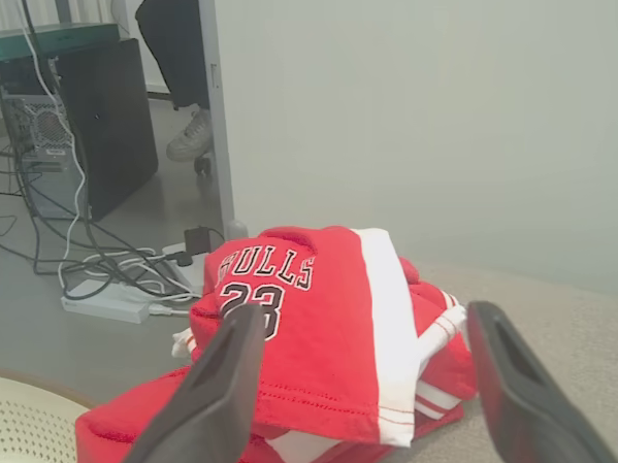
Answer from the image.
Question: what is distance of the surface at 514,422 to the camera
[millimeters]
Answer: 73 mm

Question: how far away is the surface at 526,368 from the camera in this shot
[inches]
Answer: 3.2 in

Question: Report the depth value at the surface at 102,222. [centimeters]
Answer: 162.3 cm

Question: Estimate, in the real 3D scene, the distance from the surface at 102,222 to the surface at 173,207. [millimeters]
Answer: 222 mm

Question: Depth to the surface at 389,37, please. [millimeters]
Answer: 718 mm

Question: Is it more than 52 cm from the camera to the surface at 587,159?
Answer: yes

